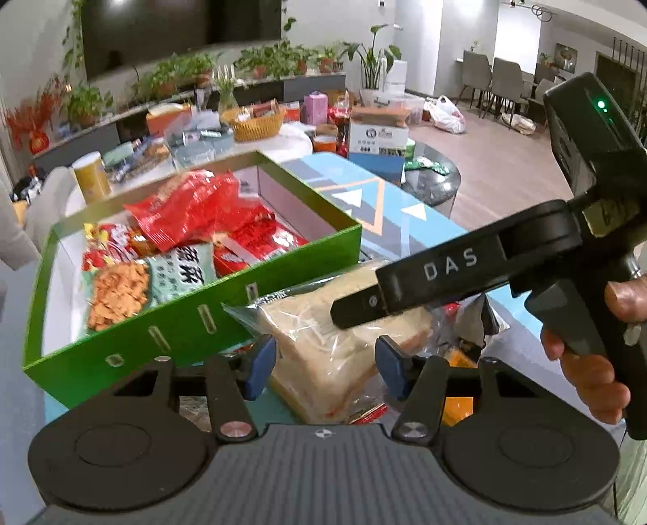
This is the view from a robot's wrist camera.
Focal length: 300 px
need distance the patterned mat seen at 388,210 to the surface at 533,319
(in centimetres)
21 centimetres
need distance the bagged sliced toast seen at 324,347 to the cracker bag seen at 150,291
(in centimetres)
15 centimetres
need distance the surface at 130,162 to the green box seen at 194,319
(in centimetres)
75 centimetres
need distance the surface at 166,202 to the surface at 566,395
(in centimetres)
40 centimetres
need distance the surface at 381,407 to the surface at 500,298
(in centimetres)
17 centimetres
Taking 10 centimetres as the threshold, is the green box seen at 194,319 beyond it from the camera? (Y/N)
Y
Depth estimate for the bagged sliced toast seen at 324,347, please. (in centimetres)
15 centimetres
